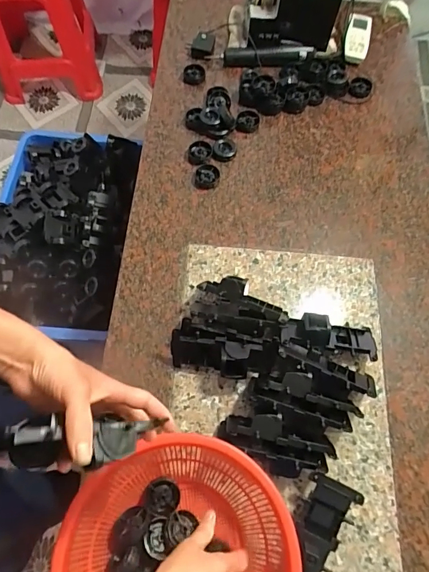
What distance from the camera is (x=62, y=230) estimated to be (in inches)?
37.31

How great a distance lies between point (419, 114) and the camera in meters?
0.913

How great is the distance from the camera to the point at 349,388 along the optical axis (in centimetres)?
58.2

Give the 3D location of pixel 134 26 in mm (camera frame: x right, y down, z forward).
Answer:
(-374, -1214, 1887)

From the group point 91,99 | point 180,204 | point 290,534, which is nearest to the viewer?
point 290,534

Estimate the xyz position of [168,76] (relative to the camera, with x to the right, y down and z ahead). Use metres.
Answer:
(-0.103, -0.470, 0.903)

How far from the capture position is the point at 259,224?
2.448 ft

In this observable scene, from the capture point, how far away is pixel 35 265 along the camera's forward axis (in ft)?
2.984

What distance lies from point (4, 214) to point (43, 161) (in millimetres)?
233

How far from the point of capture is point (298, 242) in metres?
0.738

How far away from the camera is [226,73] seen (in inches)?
37.13

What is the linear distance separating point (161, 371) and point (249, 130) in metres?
0.524

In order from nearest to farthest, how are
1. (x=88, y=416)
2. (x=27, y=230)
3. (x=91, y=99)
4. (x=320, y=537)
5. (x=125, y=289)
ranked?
(x=88, y=416), (x=320, y=537), (x=125, y=289), (x=27, y=230), (x=91, y=99)

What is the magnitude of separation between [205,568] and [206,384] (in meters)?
0.240

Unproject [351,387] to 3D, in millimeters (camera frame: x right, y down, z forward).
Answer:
(198, 146, 580)

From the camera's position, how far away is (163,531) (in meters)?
0.521

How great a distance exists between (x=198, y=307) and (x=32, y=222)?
51.7 cm

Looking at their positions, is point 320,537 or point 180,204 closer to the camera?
point 320,537

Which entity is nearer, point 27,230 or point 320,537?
point 320,537

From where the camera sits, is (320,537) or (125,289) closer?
(320,537)

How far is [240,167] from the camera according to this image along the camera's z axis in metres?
0.801

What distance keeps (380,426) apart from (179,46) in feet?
2.959

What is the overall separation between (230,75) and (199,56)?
0.270 feet
